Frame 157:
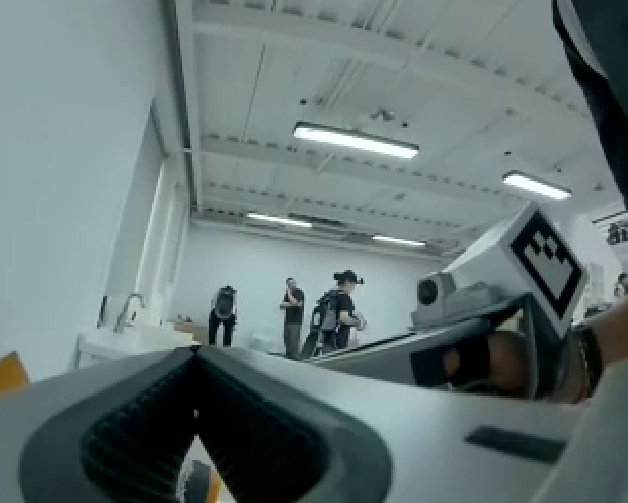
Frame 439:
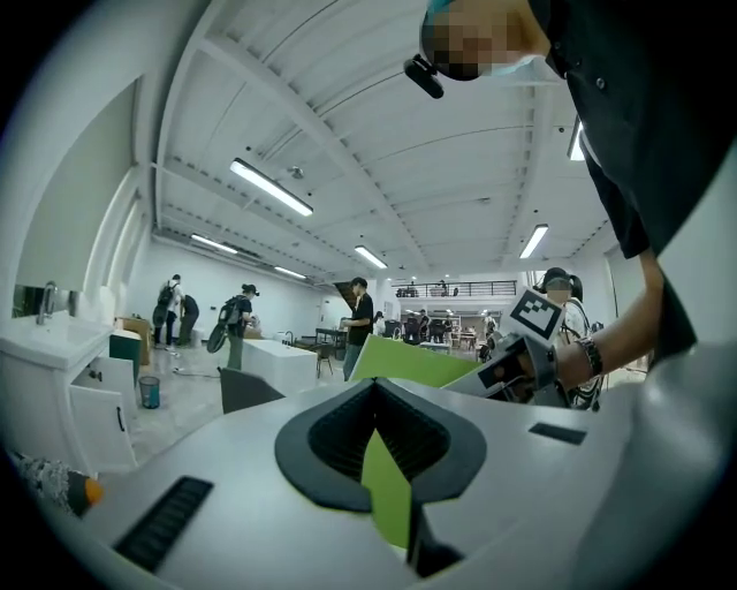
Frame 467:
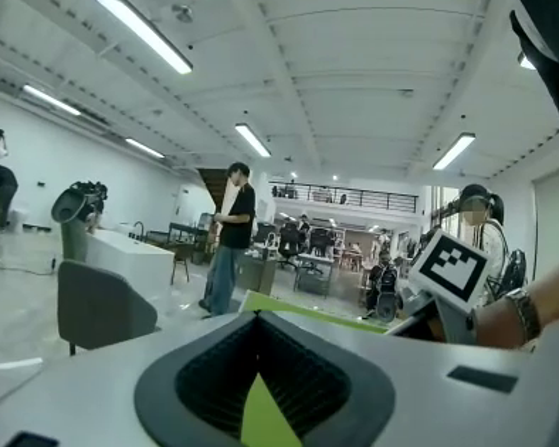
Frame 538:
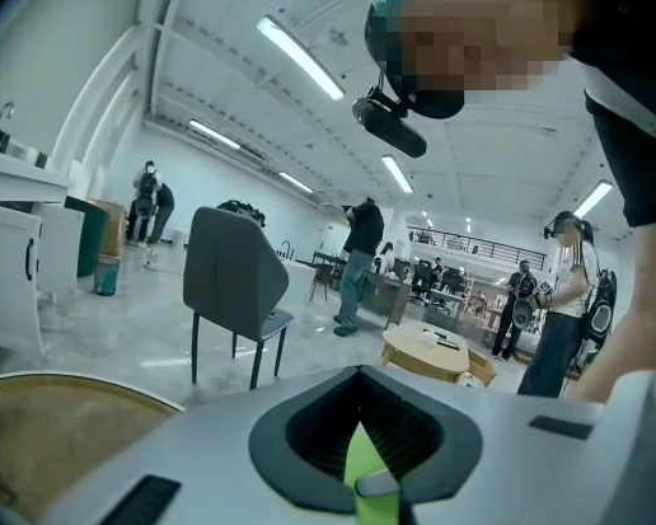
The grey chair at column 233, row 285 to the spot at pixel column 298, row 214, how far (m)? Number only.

4.56

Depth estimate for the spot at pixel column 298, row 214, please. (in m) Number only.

4.96

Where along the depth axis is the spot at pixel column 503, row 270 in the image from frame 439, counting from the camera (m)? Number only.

3.75

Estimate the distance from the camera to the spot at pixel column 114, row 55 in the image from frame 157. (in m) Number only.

0.90

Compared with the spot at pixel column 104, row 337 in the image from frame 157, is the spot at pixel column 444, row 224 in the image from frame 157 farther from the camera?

Yes

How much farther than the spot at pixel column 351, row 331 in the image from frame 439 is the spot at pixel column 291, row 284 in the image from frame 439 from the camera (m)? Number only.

2.82

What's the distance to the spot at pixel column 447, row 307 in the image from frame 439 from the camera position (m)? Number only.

4.49

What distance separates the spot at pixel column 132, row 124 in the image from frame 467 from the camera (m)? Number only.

3.57

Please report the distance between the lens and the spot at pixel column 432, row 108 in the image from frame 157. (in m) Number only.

2.71

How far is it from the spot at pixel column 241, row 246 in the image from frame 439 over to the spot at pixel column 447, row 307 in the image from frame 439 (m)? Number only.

5.57

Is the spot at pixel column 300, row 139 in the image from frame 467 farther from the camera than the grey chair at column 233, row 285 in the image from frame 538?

Yes

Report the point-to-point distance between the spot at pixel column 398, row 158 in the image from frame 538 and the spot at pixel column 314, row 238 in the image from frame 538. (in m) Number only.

2.92

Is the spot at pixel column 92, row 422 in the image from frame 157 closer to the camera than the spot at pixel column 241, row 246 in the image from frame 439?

Yes

